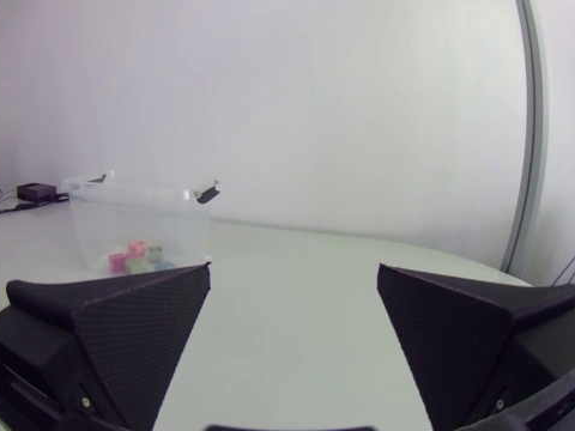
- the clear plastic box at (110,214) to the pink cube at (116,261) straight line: 9.2 centimetres
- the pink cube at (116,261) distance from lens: 40.9 centimetres
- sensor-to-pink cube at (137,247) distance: 40.1 centimetres
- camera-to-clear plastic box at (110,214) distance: 38.2 centimetres
